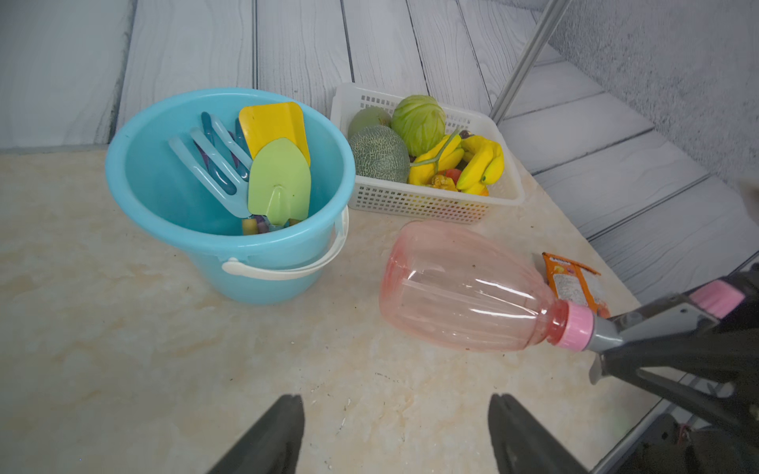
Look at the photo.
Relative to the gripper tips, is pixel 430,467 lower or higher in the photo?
In the photo, pixel 430,467 appears lower than the gripper tips.
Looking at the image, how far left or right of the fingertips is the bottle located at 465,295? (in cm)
Close to 4.9cm to the right.
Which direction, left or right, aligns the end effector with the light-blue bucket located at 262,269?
I'd say left.
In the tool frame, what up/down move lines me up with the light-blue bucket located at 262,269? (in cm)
It's 3.1cm down in the gripper's frame.
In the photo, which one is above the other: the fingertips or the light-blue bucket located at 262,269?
The light-blue bucket located at 262,269 appears above the fingertips in the photo.
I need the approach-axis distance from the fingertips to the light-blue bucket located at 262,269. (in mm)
Looks like 136mm.
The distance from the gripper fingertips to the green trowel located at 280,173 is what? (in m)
My estimate: 0.286m.
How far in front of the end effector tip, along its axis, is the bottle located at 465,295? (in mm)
75mm forward.
